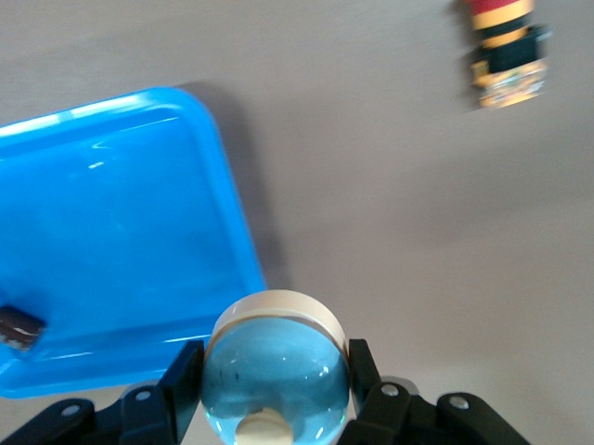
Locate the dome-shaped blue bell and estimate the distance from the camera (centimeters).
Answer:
(276,371), 12.7 centimeters

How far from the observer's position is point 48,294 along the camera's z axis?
35.7cm

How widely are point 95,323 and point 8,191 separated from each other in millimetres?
150

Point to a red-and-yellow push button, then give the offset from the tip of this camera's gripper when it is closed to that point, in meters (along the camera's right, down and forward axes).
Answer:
(507, 46), offset (0.145, -0.174, 0.065)

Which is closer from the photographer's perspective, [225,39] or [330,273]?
[225,39]

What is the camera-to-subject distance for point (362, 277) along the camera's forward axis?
0.336 m

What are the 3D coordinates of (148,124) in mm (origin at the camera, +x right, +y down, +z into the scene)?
(-119, -79, 283)

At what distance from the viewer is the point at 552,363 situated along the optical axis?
37.0 cm

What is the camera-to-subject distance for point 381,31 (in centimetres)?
25.2

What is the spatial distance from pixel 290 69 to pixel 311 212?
115 mm

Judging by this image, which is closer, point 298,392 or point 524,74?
point 298,392

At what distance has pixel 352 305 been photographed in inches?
13.75

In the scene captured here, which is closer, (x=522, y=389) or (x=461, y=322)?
(x=461, y=322)

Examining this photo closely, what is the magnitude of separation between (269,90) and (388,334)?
25.7 cm

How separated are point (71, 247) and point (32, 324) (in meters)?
0.104

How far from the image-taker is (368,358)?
13.6 cm

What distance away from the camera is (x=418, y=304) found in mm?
346

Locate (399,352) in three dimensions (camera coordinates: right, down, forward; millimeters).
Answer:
(104, 134, 372)

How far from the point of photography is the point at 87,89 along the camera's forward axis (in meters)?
0.276
